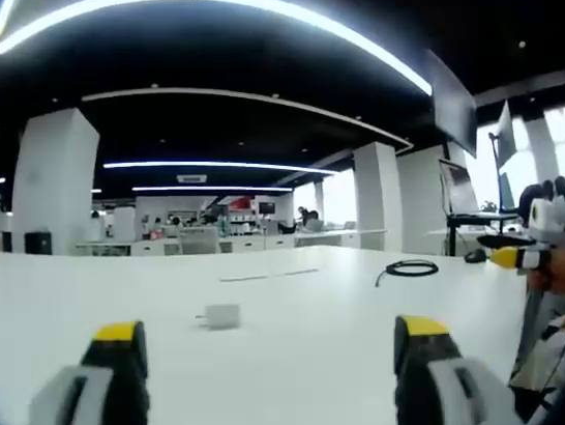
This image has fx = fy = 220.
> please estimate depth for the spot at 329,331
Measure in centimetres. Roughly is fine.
25 cm.
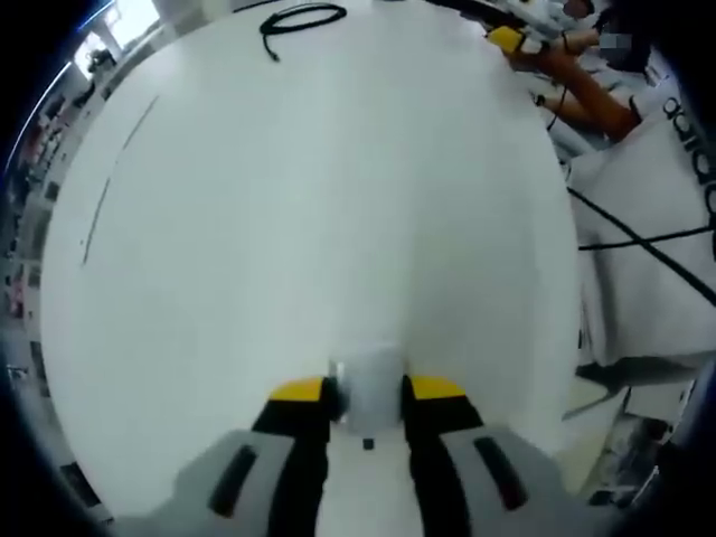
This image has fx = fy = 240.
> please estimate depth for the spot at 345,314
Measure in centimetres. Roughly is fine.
14 cm.
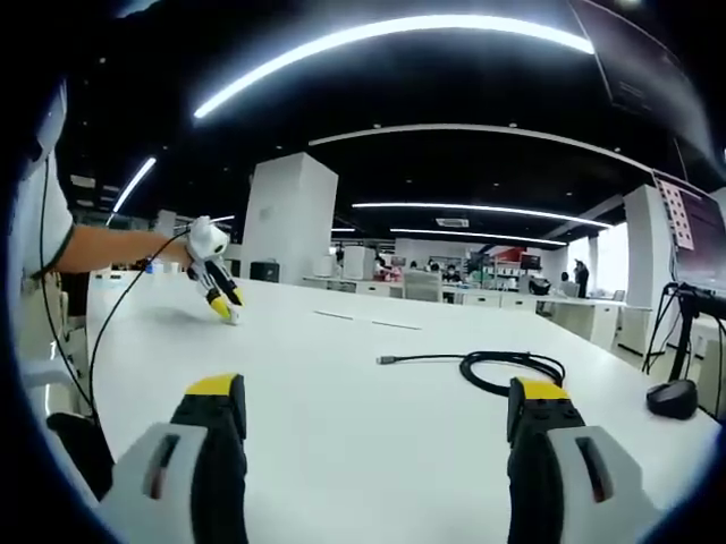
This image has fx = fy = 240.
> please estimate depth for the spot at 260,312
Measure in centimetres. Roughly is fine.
58 cm.
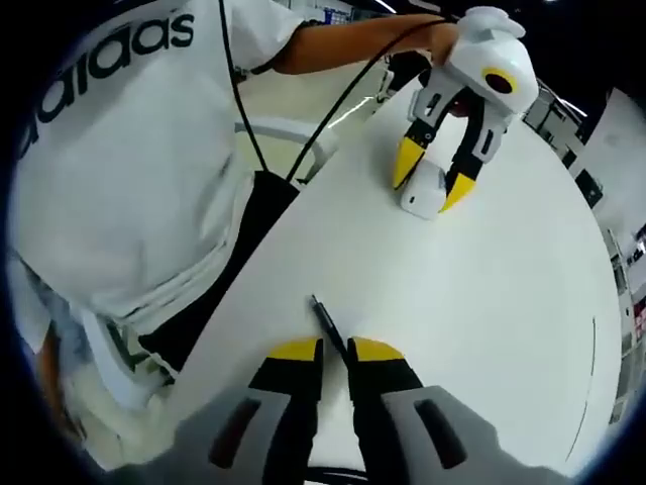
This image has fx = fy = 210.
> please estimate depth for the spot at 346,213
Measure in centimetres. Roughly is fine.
18 cm.
